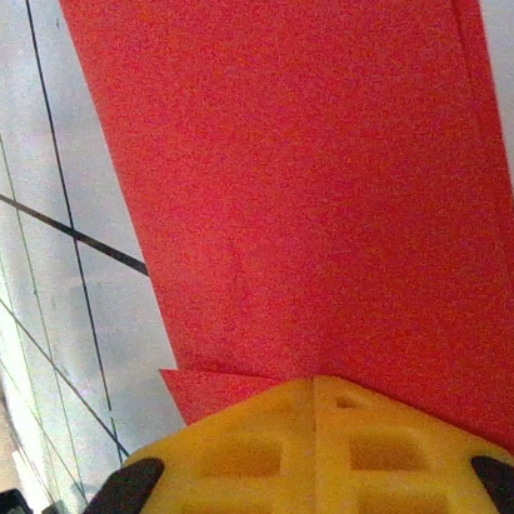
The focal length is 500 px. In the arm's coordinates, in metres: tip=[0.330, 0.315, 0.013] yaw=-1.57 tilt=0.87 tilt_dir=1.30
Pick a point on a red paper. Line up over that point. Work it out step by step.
Red paper: at (290, 73)
Where the gripper would land: (324, 399)
Gap right in the image ~ -0.004 m
Gap up in the image ~ 0.060 m
Image right, in the arm's axes = (cos(yaw), sin(yaw)) = (cos(-1.57), sin(-1.57)) = (0.001, -1.000)
Image up, in the arm's axes = (-sin(yaw), cos(yaw)) = (1.000, 0.001)
Move = gap right * image right + gap up * image up = -0.004 * (0.001, -1.000) + 0.060 * (1.000, 0.001) = (0.060, 0.004) m
Goal = tip + move = (0.330, 0.315) + (0.060, 0.004) = (0.390, 0.319) m
Length of the move = sqrt(0.060**2 + 0.004**2) = 0.060 m
Lined up before moving (within 0.02 m)? 0.060 >= 0.02, so no
